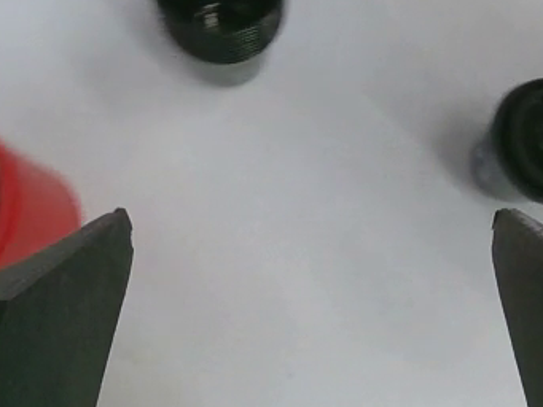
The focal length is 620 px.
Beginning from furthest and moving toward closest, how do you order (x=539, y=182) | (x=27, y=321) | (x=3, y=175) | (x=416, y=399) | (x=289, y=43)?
(x=289, y=43)
(x=416, y=399)
(x=539, y=182)
(x=3, y=175)
(x=27, y=321)

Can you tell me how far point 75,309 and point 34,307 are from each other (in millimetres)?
16

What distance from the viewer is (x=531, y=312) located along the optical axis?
121 mm

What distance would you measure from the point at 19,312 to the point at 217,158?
0.410m

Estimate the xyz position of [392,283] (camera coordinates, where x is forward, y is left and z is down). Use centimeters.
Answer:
(49.3, -9.6, 6.3)

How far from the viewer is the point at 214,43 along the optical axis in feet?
1.287

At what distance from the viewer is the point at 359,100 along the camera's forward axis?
0.514 m

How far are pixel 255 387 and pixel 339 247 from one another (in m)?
0.123

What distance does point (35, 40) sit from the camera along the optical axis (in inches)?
20.31

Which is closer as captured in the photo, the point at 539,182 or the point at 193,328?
the point at 539,182

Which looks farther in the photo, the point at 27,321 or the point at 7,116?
the point at 7,116

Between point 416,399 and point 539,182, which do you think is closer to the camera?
point 539,182

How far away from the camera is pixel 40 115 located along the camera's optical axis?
0.507 meters

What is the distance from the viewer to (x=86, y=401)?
12.6cm

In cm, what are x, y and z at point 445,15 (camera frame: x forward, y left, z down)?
(52.6, -15.3, -16.6)

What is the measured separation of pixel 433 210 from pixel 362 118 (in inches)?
3.78

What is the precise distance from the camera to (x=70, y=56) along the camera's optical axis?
0.514 meters

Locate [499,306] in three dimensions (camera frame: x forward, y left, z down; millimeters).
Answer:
(493, -182, 82)

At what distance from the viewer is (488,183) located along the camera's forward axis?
48.1 cm

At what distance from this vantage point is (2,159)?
1.157 ft

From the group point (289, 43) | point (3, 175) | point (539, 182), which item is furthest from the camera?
point (289, 43)

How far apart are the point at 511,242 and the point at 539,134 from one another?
308 mm

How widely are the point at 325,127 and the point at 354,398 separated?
0.212m
